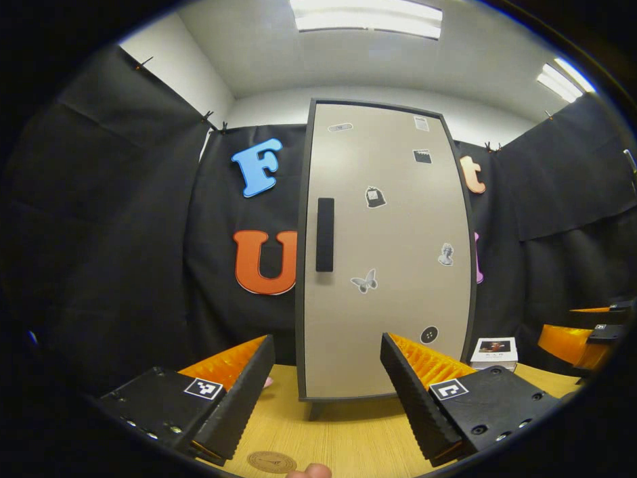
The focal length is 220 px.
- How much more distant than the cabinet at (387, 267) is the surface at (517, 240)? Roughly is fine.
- 14 inches
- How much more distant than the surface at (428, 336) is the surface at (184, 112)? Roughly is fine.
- 13 inches
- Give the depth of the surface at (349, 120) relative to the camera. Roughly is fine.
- 17 inches
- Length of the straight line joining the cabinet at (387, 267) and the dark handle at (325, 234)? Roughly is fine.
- 5 inches
